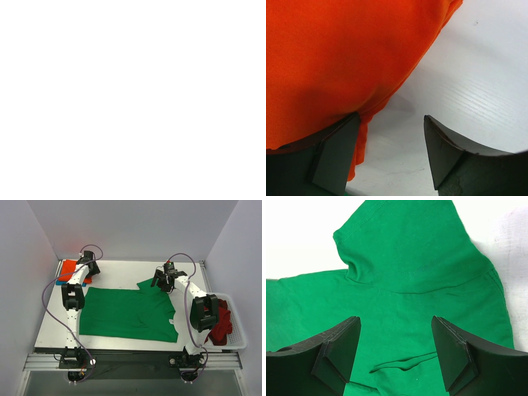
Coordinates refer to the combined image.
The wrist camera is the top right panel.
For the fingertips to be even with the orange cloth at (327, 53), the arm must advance 18 millimeters.
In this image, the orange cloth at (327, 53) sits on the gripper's left.
